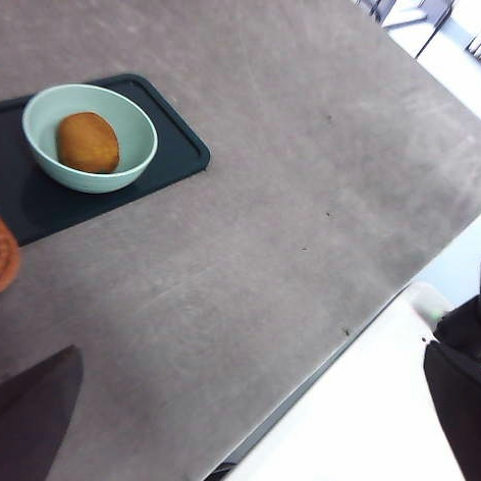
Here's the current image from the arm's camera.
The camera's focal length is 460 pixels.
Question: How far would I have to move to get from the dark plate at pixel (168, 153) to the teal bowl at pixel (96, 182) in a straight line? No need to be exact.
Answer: 0.12 meters.

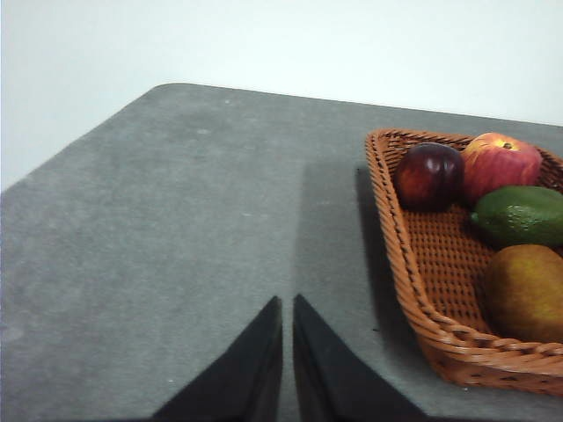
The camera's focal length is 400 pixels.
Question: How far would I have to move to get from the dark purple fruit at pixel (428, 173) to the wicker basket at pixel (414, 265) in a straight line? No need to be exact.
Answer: 0.15 meters.

